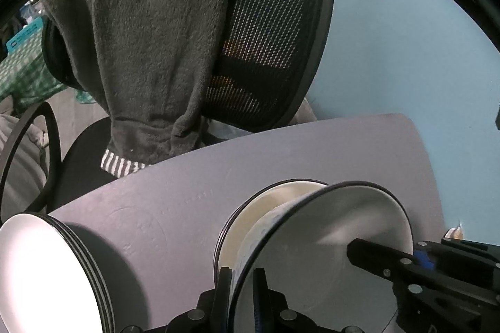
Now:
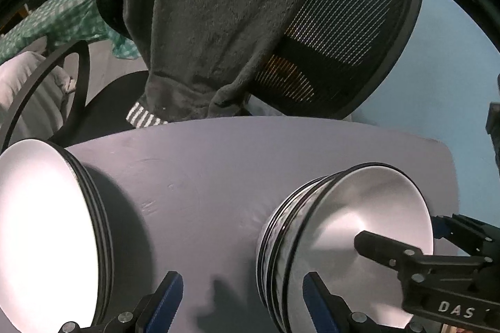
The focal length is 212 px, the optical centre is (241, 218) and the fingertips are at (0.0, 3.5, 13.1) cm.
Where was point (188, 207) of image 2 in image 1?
[160, 243]
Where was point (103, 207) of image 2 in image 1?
[91, 257]
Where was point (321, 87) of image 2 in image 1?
[263, 95]
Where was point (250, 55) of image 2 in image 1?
[193, 85]
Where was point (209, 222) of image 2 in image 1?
[179, 251]
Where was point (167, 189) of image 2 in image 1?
[139, 231]
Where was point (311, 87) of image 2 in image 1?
[254, 97]
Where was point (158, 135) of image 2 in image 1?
[123, 186]
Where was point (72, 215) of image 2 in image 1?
[67, 271]
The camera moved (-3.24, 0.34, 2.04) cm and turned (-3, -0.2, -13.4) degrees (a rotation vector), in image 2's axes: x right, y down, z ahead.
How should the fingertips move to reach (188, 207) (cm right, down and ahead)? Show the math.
Same point in image 1: (160, 243)
Lens distortion: too large to triangulate
Depth by eye: about 15.6 cm
Right of the camera = (x - centre x) * depth / focal length = (188 - 241) * 15.6 / 212 = -3.9 cm
Down from the camera = (y - centre y) * depth / focal length = (207 - 218) * 15.6 / 212 = -0.8 cm
From the fingertips = (right, down, depth) - fingertips = (-3.9, -0.8, 15.6) - (0.0, 3.5, 13.1) = (-3.9, -4.3, 2.5) cm
Between the fingers? no
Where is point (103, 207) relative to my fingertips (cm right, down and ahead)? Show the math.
Same point in image 1: (91, 257)
Lens distortion: too large to triangulate
Depth by eye: about 11.9 cm
Right of the camera: about -9.1 cm
Down from the camera: about -0.7 cm
From the fingertips = (right, down, depth) - fingertips = (-9.1, -0.7, 11.9) - (0.0, 3.5, 13.1) = (-9.1, -4.2, -1.2) cm
Between the fingers? no
